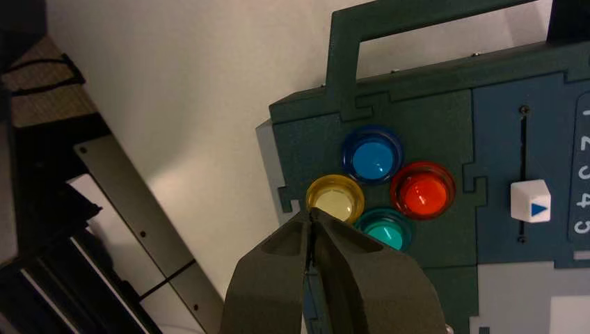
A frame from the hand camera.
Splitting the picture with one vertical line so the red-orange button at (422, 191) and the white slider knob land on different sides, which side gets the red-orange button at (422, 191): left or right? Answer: Left
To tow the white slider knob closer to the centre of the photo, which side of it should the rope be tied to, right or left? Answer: Left
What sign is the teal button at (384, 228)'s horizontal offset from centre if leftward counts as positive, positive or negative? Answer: Negative
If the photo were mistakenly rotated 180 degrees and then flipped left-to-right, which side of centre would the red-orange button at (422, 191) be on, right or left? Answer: Right
